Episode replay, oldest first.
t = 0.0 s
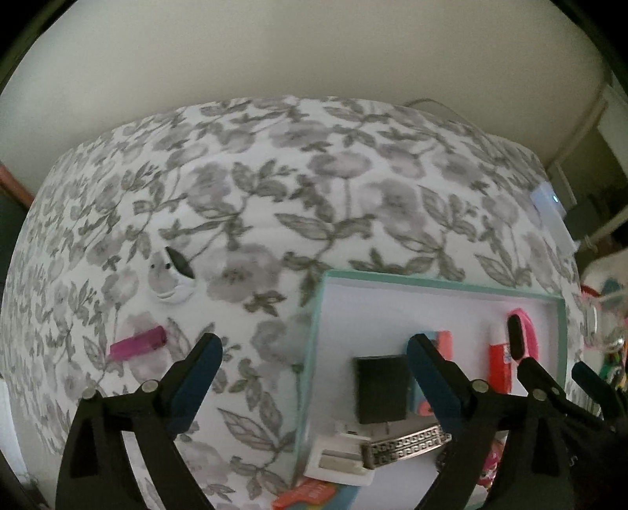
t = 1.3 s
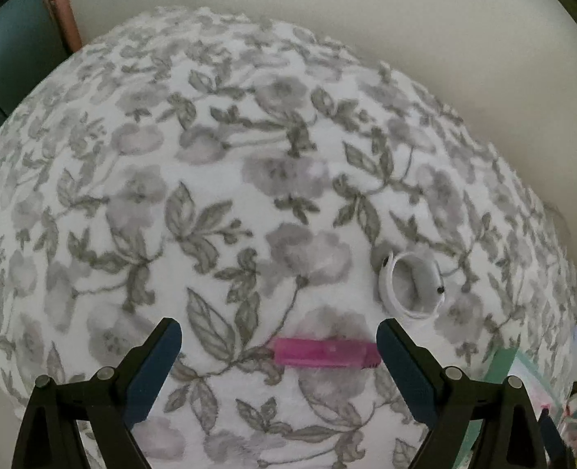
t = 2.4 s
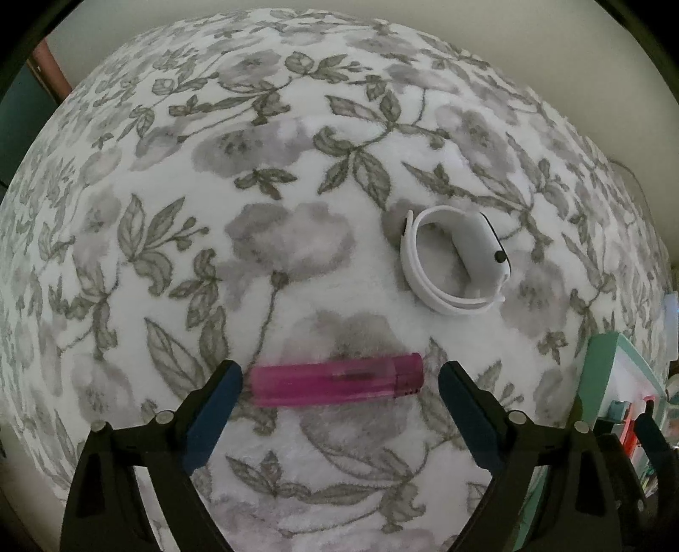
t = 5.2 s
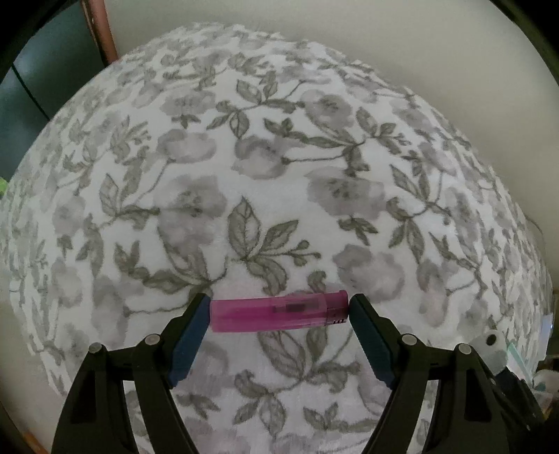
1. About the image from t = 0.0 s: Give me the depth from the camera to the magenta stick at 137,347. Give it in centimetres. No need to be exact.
about 18cm
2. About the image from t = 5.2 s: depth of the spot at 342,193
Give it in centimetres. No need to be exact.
about 17cm
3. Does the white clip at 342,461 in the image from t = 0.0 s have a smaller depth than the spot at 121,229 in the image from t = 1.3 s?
yes
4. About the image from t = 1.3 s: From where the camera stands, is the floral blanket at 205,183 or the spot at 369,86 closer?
the floral blanket at 205,183
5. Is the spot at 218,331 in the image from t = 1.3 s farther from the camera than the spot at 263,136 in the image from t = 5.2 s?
no
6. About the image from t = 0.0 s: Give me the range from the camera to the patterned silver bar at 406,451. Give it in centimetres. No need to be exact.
about 13cm
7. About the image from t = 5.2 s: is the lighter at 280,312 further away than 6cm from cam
yes
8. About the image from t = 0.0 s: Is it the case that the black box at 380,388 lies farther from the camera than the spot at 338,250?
no
